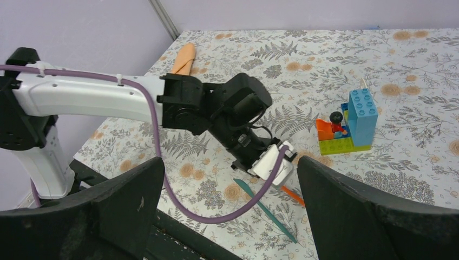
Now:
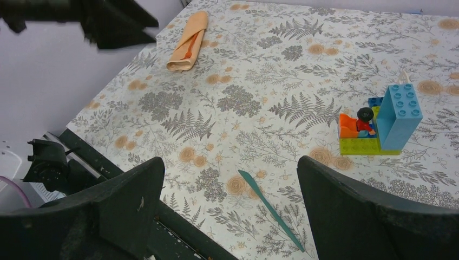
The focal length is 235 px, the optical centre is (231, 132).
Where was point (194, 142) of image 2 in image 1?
[192, 159]
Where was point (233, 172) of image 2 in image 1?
[228, 181]
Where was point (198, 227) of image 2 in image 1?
[202, 233]
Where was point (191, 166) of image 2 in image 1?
[191, 179]
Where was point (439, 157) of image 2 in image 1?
[403, 148]
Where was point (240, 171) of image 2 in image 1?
[235, 179]
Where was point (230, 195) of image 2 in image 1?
[228, 202]
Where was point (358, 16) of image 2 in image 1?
[326, 35]
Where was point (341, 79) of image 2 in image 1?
[316, 90]
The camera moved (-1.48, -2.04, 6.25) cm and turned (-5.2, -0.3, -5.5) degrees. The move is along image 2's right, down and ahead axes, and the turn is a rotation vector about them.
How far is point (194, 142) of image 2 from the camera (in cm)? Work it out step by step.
Same point in image 1: (192, 159)
Lens distortion: small
Without the rotation = (192, 159) rotated by (5.2, 0.3, 5.5) degrees = (192, 134)
Disparity in y = 134 - 142 = -8 px, too small to triangulate
Depth by eye ≈ 56.0 cm
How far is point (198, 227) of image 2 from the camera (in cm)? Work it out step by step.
Same point in image 1: (202, 233)
Lens distortion: small
Without the rotation = (202, 233) rotated by (5.2, 0.3, 5.5) degrees = (196, 206)
Disparity in y = 206 - 227 = -21 px
Pixels from centre = 206 - 132 = 74 px
Depth = (focal length * move down - pixels from centre * move ahead) / disparity = (235 * (-2.04) - 74 * 6.25) / (-21) = (-479.4 - 462.5) / (-21) = -941.9 / (-21) = 44.9 cm
